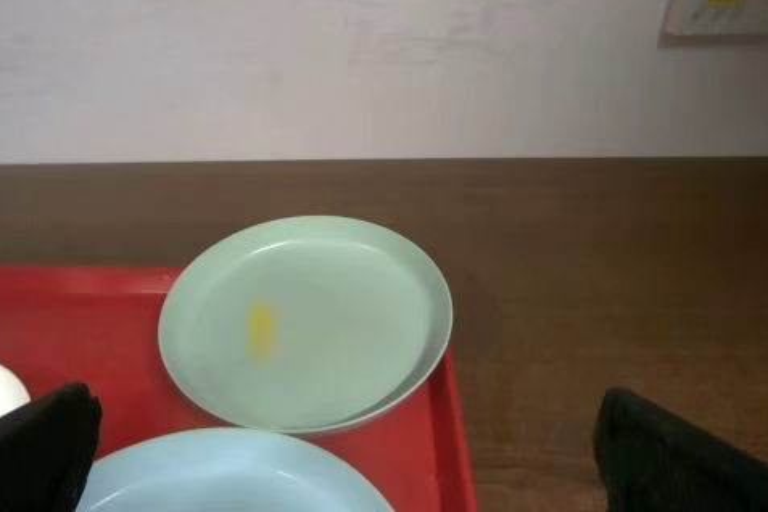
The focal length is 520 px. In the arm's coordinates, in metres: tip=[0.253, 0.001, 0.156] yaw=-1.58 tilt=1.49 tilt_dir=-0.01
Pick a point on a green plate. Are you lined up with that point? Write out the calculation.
Green plate: at (308, 319)
Spot straight below the gripper: below the picture
Error right in the picture ≈ -0.029 m
Error up in the picture ≈ 0.208 m
Picture right, in the arm's axes = (cos(yaw), sin(yaw)) = (cos(-1.58), sin(-1.58)) = (-0.009, -1.000)
Picture up, in the arm's axes = (-sin(yaw), cos(yaw)) = (1.000, -0.009)
Move = error right × picture right + error up × picture up = -0.029 × (-0.009, -1.000) + 0.208 × (1.000, -0.009) = (0.208, 0.027) m
New position = tip + move = (0.253, 0.001) + (0.208, 0.027) = (0.461, 0.028) m
Length of the move = √(0.208² + 0.027²) = 0.210 m
Lined up (within 0.02 m)? 0.210 ≥ 0.02, so no
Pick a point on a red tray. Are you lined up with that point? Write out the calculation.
Red tray: at (12, 311)
Spot straight below the gripper: below the picture
Error right in the picture ≈ -0.250 m
Error up in the picture ≈ 0.232 m
Picture right, in the arm's axes = (cos(yaw), sin(yaw)) = (cos(-1.58), sin(-1.58)) = (-0.009, -1.000)
Picture up, in the arm's axes = (-sin(yaw), cos(yaw)) = (1.000, -0.009)
Move = error right × picture right + error up × picture up = -0.250 × (-0.009, -1.000) + 0.232 × (1.000, -0.009) = (0.234, 0.248) m
New position = tip + move = (0.253, 0.001) + (0.234, 0.248) = (0.487, 0.249) m
Length of the move = √(0.234² + 0.248²) = 0.341 m
Lined up (within 0.02 m)? 0.341 ≥ 0.02, so no
